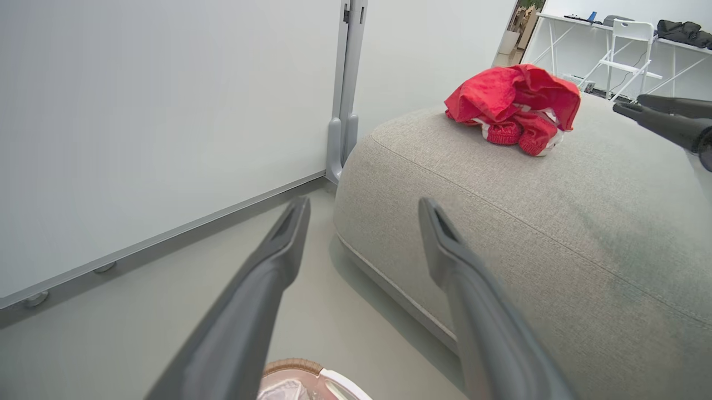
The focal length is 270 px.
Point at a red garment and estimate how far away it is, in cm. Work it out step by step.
Location: (515, 108)
Edge pixels: (459, 87), (572, 123)
Span in pixels = √((572 − 459)² + (123 − 87)²) = 119 px
True span ≈ 16.4 cm
Distance from the camera = focal length × true span / span in pixels = 270 × 16.4 / 119 = 37.2 cm
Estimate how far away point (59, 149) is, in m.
0.360
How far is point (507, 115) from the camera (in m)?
0.392
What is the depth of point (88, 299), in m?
0.481
